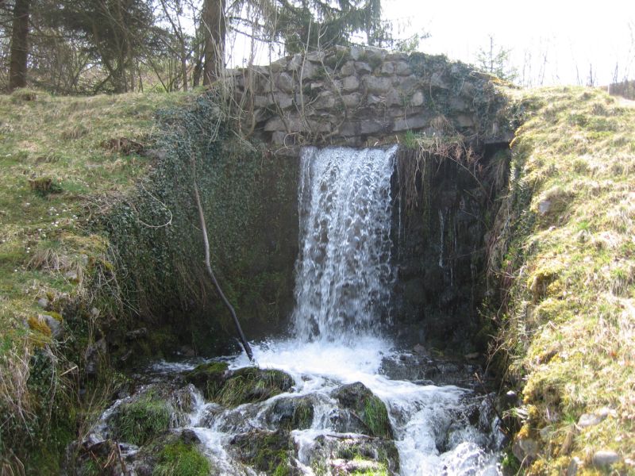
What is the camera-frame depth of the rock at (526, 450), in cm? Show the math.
Edges: (511, 449), (538, 449)
True size parallel to the image plane ≈ 19.1 cm
Size in pixels = 538 - 511 = 27 px
Focal length ≈ 480 px
Depth = focal length * true size / size in pixels = 480 * 19.1 / 27 = 339.6 cm
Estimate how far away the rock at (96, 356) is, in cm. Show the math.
Edges: (99, 339), (93, 374)
True size parallel to the image plane ≈ 35.6 cm
Size in pixels = sqrt((99 - 93)^2 + (374 - 339)^2) = 36 px
Depth = focal length * true size / size in pixels = 480 * 35.6 / 36 = 474.7 cm
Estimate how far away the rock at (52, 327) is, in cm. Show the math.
Edges: (53, 312), (53, 337)
True size parallel to the image plane ≈ 22.0 cm
Size in pixels = 337 - 312 = 25 px
Depth = focal length * true size / size in pixels = 480 * 22.0 / 25 = 422.4 cm
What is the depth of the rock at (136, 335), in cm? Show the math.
Edges: (125, 337), (147, 330)
True size parallel to the image plane ≈ 29.1 cm
Size in pixels = sqrt((147 - 125)^2 + (337 - 330)^2) = 23 px
Depth = focal length * true size / size in pixels = 480 * 29.1 / 23 = 607.3 cm
